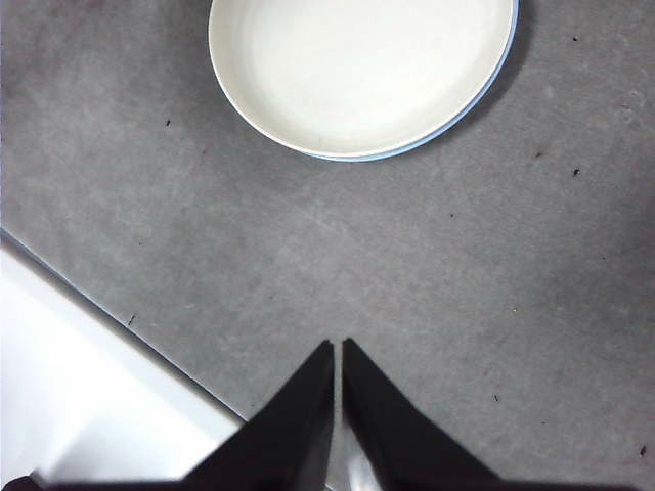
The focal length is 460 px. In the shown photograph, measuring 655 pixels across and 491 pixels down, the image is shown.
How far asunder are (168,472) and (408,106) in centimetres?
30.8

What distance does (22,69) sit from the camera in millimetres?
423

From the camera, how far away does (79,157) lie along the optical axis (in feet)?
1.284

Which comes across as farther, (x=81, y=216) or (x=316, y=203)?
(x=81, y=216)

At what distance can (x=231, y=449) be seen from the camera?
2.90 inches

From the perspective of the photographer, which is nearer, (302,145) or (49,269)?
(302,145)

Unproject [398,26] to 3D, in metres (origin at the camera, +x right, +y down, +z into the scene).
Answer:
(0.045, -0.155, 0.329)

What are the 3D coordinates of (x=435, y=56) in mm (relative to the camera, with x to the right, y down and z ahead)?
(68, -128, 316)

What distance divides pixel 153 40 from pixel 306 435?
1.314ft

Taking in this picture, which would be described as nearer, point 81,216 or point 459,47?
point 459,47

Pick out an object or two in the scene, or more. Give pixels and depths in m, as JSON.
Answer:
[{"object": "blue plate", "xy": [486, 87], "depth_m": 0.285}, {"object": "white plate", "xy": [357, 65], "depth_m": 0.333}]

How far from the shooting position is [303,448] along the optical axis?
76 millimetres

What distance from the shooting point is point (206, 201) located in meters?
0.355

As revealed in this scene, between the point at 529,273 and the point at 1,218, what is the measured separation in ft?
1.413

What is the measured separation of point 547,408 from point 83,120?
41.5 cm

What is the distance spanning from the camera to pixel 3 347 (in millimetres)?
384

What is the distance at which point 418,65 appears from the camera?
1.047 feet

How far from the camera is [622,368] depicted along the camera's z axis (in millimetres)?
268
